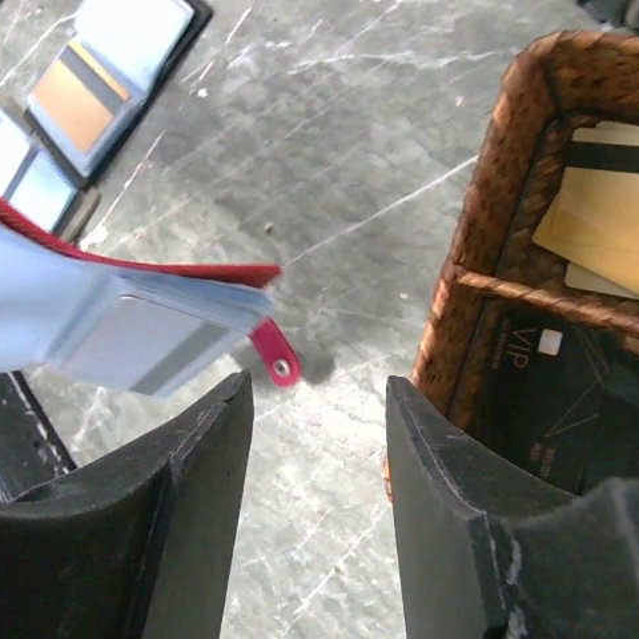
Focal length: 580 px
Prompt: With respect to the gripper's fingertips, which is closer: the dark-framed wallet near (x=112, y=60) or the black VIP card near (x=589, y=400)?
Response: The black VIP card

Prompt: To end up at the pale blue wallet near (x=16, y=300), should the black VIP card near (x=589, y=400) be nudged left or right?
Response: Left

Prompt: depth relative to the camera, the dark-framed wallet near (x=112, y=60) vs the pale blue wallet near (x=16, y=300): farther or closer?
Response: Farther

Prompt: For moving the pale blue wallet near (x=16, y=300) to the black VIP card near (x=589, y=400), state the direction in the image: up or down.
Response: Down

